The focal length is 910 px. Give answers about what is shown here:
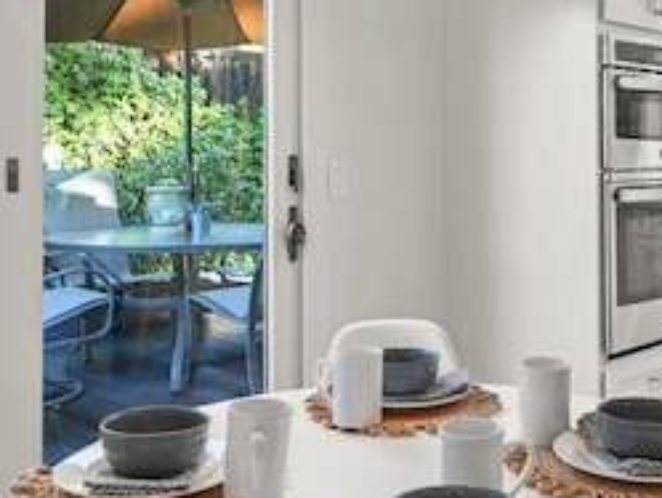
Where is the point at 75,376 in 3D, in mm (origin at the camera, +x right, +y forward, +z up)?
(-673, 2614, -333)

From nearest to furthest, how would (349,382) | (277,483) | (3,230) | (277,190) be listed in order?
1. (277,483)
2. (349,382)
3. (3,230)
4. (277,190)

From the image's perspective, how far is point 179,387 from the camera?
2853 mm

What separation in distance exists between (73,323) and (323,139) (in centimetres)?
94

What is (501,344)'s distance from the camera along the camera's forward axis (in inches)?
126

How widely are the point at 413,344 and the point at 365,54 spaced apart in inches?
48.1

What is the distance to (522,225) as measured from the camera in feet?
10.2

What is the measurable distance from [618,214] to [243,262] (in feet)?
4.01

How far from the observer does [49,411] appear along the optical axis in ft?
8.36

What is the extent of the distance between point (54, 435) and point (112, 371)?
23 cm

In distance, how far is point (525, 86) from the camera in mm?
3050

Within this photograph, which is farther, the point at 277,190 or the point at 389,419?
the point at 277,190

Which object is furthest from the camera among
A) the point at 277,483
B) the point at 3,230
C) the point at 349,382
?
the point at 3,230

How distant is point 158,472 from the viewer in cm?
131

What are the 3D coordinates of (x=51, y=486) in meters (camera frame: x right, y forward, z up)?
(-0.37, 1.35, -0.32)

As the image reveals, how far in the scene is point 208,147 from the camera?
2810 millimetres

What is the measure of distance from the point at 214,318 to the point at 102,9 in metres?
0.97

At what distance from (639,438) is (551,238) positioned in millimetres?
1784

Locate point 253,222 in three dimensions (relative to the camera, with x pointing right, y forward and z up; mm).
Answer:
(-231, 2906, 90)

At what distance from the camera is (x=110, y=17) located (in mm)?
2602

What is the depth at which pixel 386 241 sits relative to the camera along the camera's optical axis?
3169mm

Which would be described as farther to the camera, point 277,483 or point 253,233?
point 253,233
